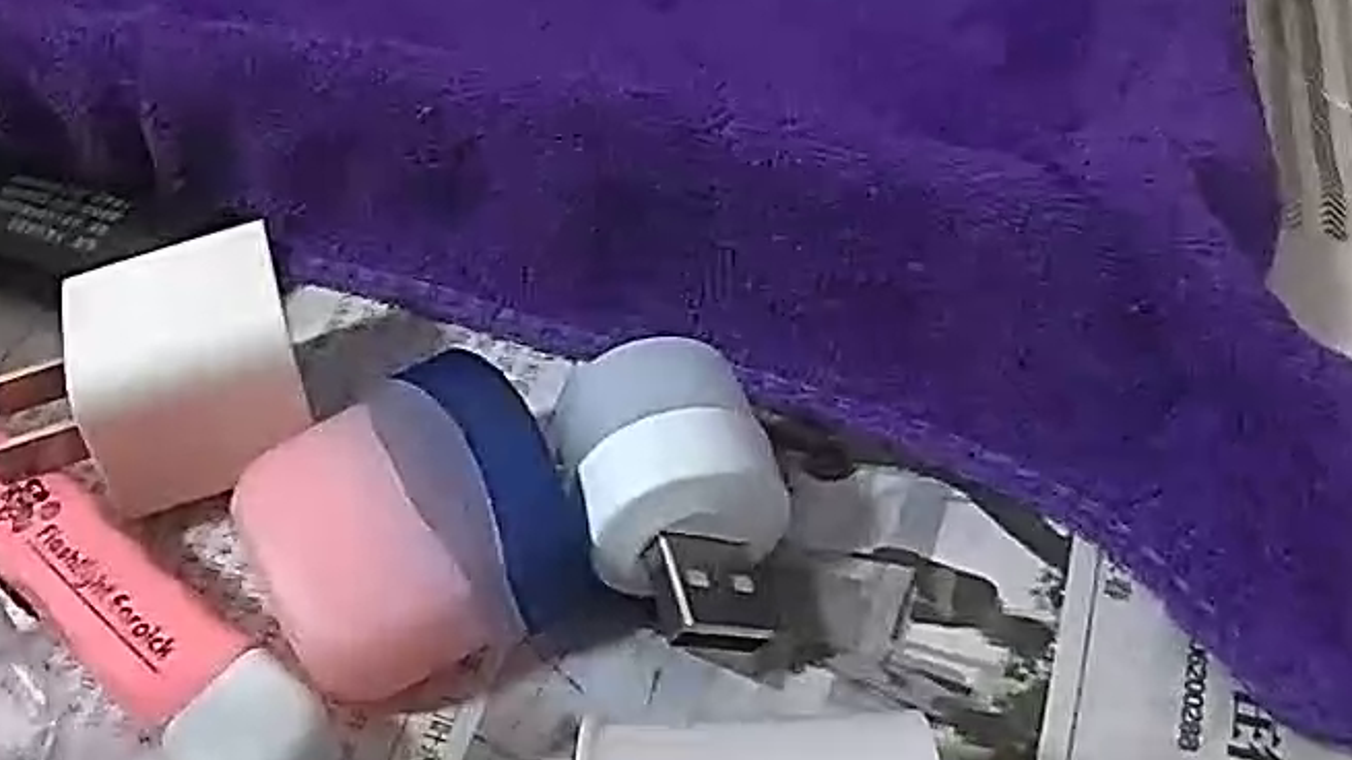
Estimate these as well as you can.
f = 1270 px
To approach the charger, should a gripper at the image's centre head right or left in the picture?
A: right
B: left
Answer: B
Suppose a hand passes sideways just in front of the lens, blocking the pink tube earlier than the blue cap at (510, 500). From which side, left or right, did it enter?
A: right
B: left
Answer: B
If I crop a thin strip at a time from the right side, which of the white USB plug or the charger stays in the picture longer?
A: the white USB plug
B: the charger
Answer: B
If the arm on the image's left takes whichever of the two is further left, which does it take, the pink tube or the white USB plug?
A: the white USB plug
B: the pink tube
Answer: B
